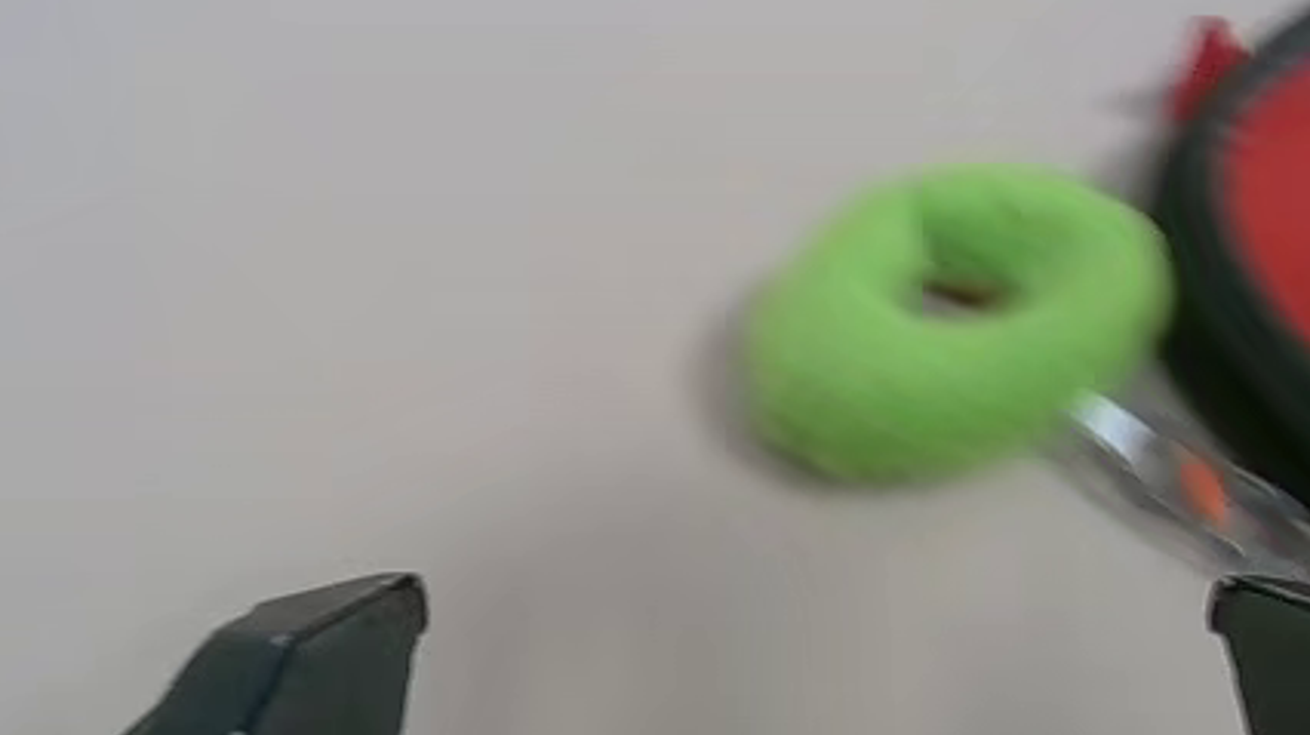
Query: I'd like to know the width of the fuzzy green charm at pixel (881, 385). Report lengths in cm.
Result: 7.5
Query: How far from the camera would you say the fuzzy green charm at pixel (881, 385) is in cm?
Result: 18.8
